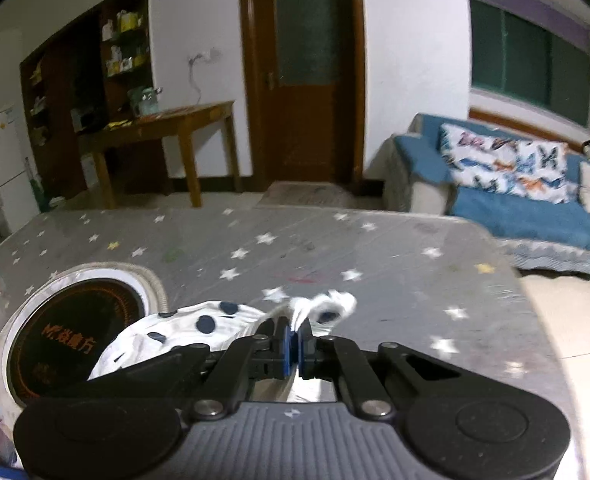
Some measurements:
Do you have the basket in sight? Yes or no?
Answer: no
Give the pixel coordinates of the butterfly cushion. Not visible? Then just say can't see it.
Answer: column 510, row 175
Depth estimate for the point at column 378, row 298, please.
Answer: Relative to the camera, the point at column 378, row 298 sits at a depth of 0.29 meters.
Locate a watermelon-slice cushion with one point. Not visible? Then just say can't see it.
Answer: can't see it
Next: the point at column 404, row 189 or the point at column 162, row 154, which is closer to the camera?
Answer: Between the point at column 404, row 189 and the point at column 162, row 154, the one that comes first in depth is the point at column 404, row 189.
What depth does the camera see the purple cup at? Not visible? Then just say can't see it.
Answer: can't see it
